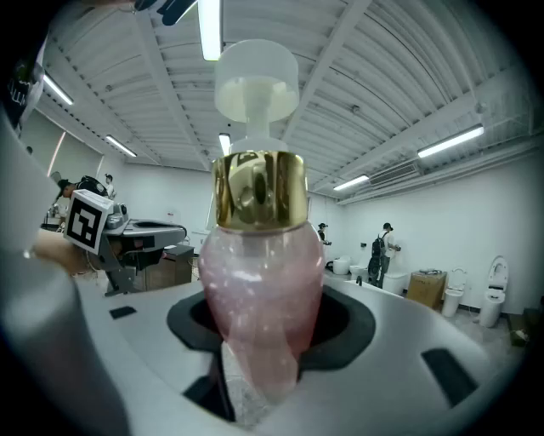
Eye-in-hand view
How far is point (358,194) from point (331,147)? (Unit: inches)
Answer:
About 84.4in
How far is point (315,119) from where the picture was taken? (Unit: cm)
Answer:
About 165.0cm
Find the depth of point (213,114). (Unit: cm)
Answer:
About 172.5cm
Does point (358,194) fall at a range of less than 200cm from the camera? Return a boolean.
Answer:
False
